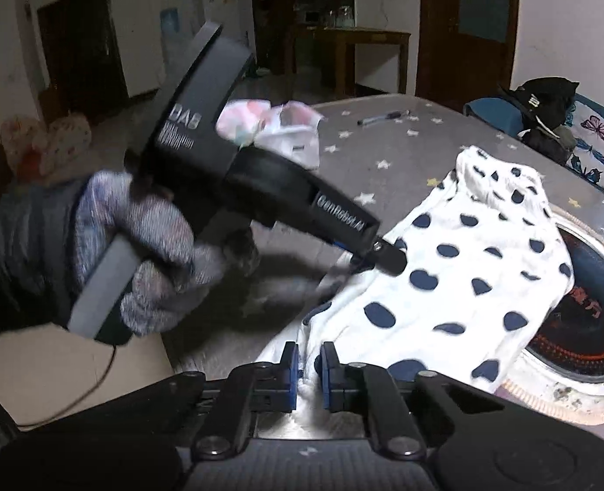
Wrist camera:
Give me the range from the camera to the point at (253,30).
That's 396.0 cm.
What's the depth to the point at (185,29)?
About 359.3 cm from the camera.
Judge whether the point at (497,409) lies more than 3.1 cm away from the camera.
yep
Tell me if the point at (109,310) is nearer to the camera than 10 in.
yep
